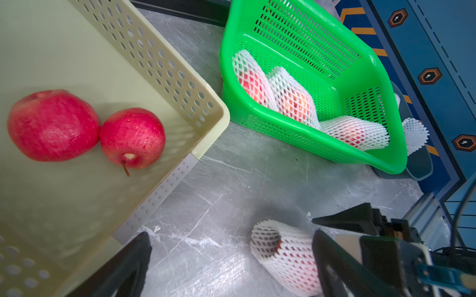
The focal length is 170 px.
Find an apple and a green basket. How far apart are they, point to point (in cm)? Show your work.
Apple: pixel (53, 123), depth ≈ 13.4 cm
Green basket: pixel (290, 34), depth ≈ 34.3 cm
Gap in the image plane ≈ 32.9 cm
Depth gap = 34.3 - 13.4 = 20.9 cm
Straight-line distance = √(gap in the image plane² + depth gap²) = √(32.9² + 20.9²) = 39.0 cm
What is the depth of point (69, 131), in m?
0.140
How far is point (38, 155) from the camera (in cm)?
13.4
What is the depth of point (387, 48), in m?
0.553
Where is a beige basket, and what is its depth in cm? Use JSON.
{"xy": [88, 47], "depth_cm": 21.4}
